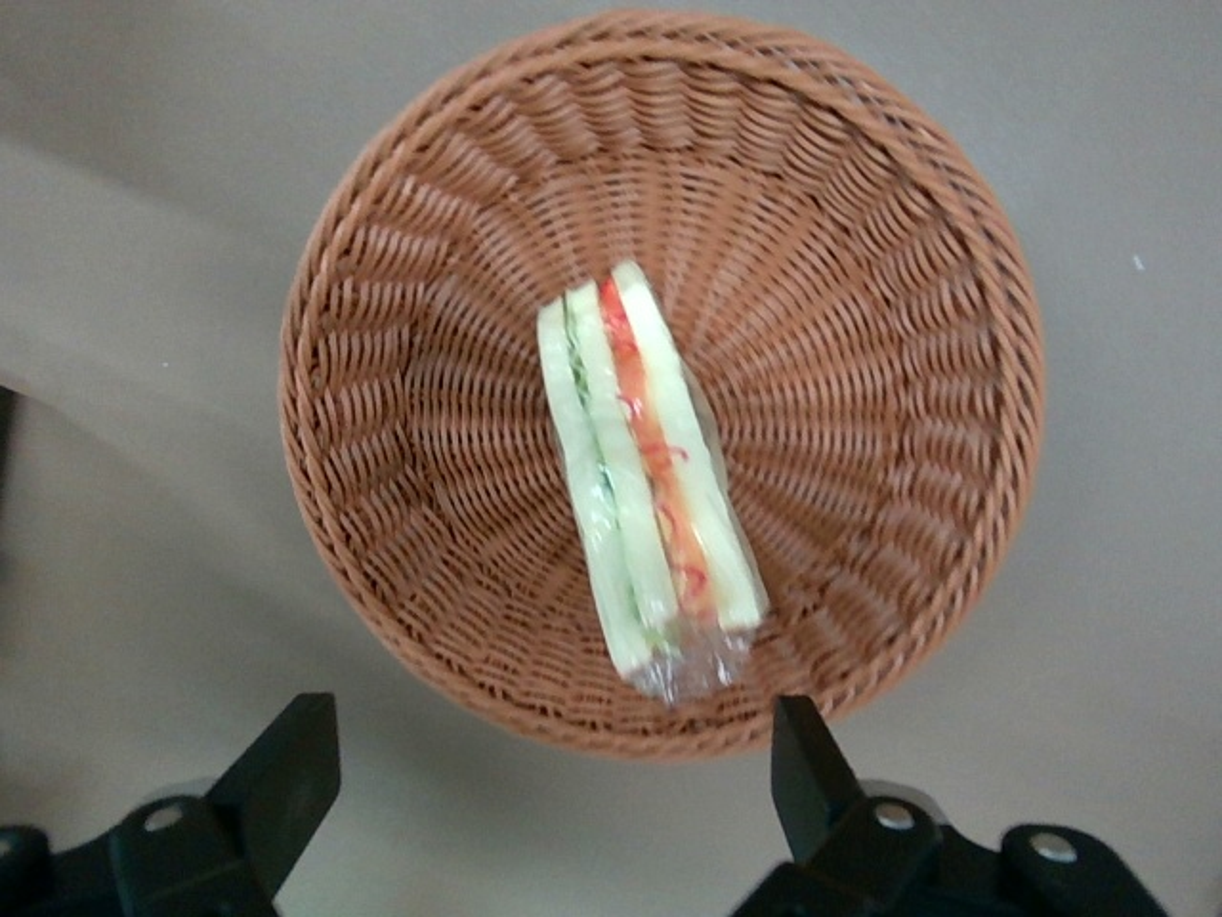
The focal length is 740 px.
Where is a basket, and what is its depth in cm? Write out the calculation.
Position in the image: (829, 256)
Endpoints: (281, 363), (1041, 409)
Span in pixels = √((1041 - 281)² + (409 - 363)²) = 761 px
Physical span ≈ 28.6 cm
Distance = focal length × physical span / span in pixels = 740 × 28.6 / 761 = 27.8 cm
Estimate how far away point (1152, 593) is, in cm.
34.6
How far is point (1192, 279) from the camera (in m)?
0.30
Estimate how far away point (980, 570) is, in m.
0.29
